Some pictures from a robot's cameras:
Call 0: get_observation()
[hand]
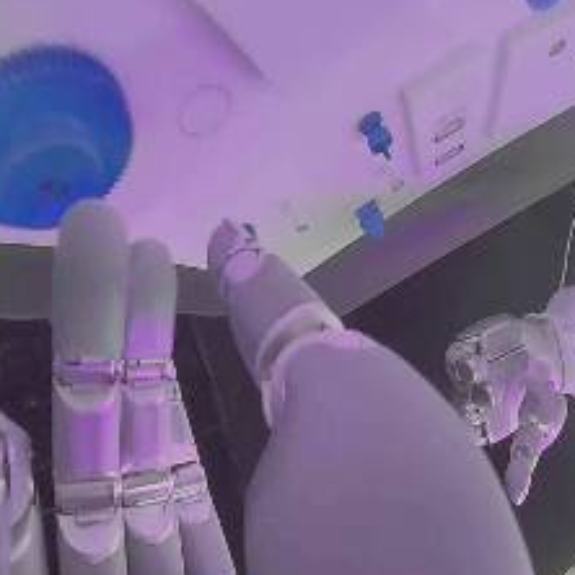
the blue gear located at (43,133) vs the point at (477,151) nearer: The blue gear located at (43,133).
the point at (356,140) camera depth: 21.0 cm.
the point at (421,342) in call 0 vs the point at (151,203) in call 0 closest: The point at (151,203) in call 0.
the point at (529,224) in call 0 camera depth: 65.6 cm.
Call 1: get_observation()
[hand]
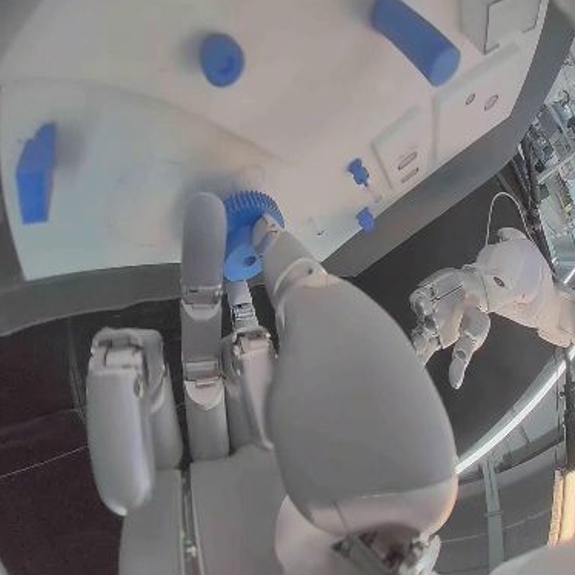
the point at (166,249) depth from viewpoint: 14.9 cm.
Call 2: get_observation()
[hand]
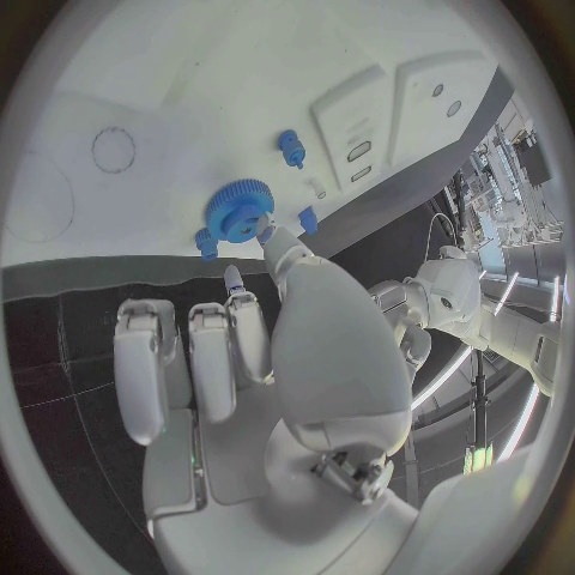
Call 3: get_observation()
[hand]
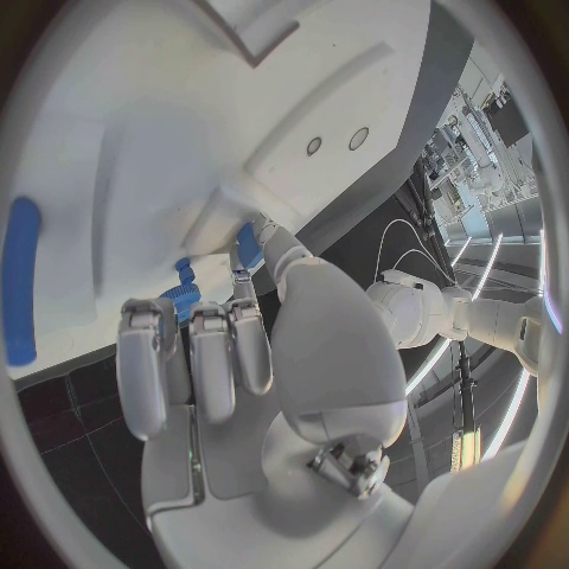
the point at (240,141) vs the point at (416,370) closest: The point at (240,141).
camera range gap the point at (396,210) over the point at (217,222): 42.5 cm.
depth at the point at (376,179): 23.7 cm.
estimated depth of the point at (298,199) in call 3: 14.6 cm.
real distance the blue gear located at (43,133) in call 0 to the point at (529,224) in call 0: 81.6 cm.
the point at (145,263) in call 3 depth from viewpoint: 9.3 cm.
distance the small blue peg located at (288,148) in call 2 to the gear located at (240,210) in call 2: 5.2 cm.
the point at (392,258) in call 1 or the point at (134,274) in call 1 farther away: The point at (392,258) in call 1.
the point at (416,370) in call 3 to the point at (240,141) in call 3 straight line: 144.0 cm.
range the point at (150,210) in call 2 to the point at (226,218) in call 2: 5.8 cm.
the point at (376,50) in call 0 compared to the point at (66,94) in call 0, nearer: The point at (66,94) in call 0.
